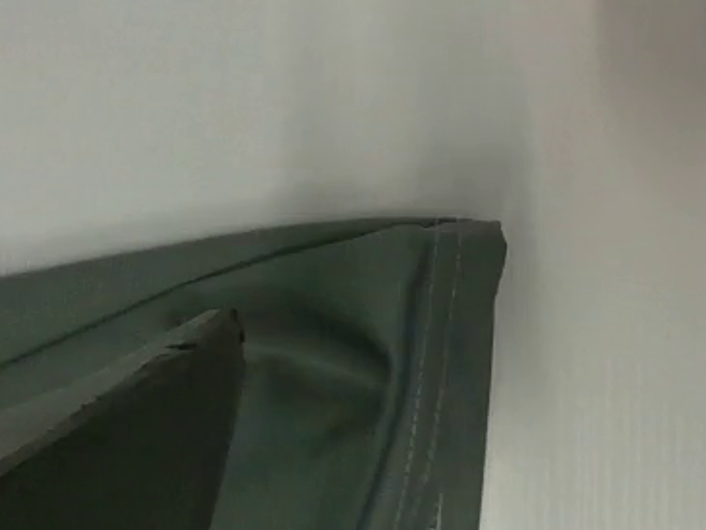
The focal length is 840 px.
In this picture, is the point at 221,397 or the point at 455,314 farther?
the point at 455,314

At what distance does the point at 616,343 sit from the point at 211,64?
0.139 m

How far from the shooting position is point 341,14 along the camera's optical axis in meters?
0.232

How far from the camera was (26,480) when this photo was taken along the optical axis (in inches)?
3.44

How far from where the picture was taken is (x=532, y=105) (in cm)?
23.8

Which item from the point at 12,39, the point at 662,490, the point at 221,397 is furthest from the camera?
the point at 662,490

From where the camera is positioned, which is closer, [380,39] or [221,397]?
[221,397]

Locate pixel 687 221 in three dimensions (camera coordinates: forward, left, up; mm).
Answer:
(244, -103, 13)

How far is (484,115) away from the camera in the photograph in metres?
0.237

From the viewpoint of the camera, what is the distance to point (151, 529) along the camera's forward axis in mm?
116

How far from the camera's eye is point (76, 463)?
97 mm

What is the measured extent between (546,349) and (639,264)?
3.9cm

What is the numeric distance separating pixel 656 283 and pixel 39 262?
170 mm

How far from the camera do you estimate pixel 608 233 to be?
24.2 cm

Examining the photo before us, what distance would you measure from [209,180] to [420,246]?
5.9 cm

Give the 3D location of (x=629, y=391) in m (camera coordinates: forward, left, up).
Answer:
(0.243, -0.083, -0.038)

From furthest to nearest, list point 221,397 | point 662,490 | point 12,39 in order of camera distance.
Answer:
point 662,490
point 12,39
point 221,397

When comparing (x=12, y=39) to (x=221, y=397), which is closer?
(x=221, y=397)

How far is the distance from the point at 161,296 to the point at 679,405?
153 millimetres

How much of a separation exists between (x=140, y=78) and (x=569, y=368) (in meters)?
0.143

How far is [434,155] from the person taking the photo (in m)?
0.235

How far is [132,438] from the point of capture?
110 millimetres

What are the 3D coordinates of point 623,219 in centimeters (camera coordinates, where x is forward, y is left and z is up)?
(24.2, -8.2, 1.4)
